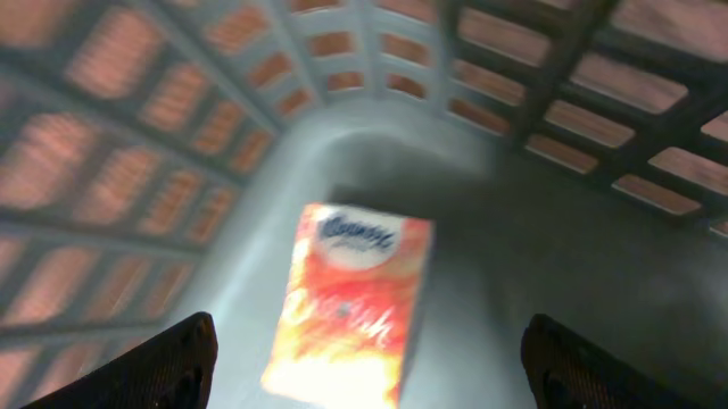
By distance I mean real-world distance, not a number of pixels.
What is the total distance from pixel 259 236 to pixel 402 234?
72 mm

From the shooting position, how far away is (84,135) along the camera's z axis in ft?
0.324

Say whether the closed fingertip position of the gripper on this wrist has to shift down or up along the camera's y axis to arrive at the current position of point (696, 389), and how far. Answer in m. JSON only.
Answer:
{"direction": "down", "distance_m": 0.036}

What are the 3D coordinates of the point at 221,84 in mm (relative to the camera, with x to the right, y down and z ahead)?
(-51, -42, 128)

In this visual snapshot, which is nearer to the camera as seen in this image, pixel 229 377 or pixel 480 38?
pixel 480 38

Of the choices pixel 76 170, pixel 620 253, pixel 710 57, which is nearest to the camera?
pixel 710 57

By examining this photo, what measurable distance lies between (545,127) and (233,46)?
112mm

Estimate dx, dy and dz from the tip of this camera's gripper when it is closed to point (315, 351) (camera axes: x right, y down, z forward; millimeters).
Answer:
(-18, 20, 40)

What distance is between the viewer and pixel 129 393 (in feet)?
0.217

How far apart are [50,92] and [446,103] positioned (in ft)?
0.417

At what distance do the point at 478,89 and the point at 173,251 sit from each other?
0.436ft

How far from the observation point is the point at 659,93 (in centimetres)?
9.6

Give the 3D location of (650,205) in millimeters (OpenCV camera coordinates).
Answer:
(108, 0, 140)

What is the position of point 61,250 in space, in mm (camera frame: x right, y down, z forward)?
(-91, 14, 109)

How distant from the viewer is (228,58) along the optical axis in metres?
0.124

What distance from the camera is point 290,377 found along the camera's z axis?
136 mm

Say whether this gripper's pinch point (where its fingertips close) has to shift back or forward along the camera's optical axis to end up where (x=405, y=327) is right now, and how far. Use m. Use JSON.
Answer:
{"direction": "forward", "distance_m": 0.036}

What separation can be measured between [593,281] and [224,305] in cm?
16.1

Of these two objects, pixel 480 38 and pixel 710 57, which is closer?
pixel 710 57

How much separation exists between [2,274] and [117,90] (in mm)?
58

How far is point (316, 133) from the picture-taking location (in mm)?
176

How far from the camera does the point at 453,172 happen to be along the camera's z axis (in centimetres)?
16.8

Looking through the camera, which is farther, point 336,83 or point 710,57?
point 336,83

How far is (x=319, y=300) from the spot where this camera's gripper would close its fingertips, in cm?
4.6

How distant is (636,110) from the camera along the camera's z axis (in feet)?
0.343

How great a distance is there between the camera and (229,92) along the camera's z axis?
5.23 inches

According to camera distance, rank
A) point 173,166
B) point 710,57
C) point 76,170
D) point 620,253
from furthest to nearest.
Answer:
point 620,253
point 173,166
point 76,170
point 710,57
